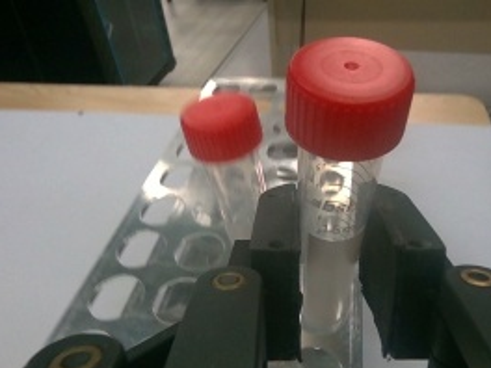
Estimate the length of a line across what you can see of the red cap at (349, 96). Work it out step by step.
Actual span ≈ 2.1 cm
Endpoints: (347, 158), (352, 38)
Apparent span = √((352 - 347)² + (158 - 38)²) = 120 px
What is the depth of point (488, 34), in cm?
131.6
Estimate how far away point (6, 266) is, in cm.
25.1
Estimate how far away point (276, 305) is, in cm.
7.9
